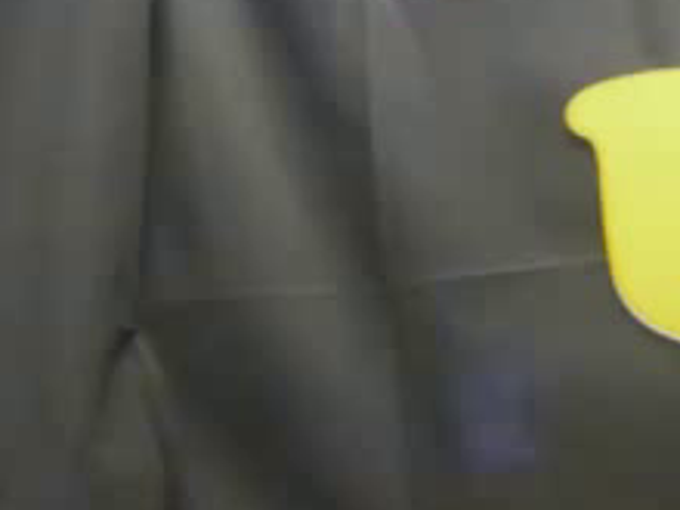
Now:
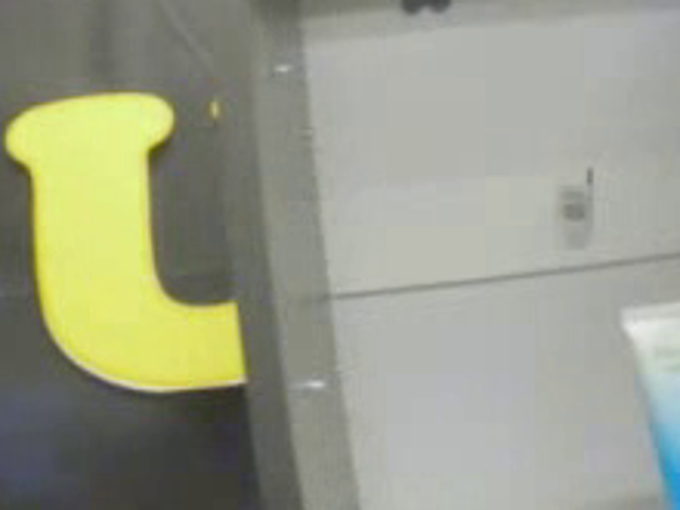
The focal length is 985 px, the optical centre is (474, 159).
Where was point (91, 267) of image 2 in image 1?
[658, 233]
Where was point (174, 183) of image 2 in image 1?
out of view
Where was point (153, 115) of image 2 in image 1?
out of view
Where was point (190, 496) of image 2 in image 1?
out of view
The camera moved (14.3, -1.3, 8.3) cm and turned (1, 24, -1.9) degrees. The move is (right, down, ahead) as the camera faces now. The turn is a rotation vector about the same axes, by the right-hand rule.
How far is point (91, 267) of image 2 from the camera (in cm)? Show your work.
In image 1: (658, 233)
Lens distortion: too large to triangulate
Depth ≈ 89.2 cm
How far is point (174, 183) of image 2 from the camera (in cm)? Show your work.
In image 1: out of view, so can't triangulate
Depth ≈ 93.6 cm
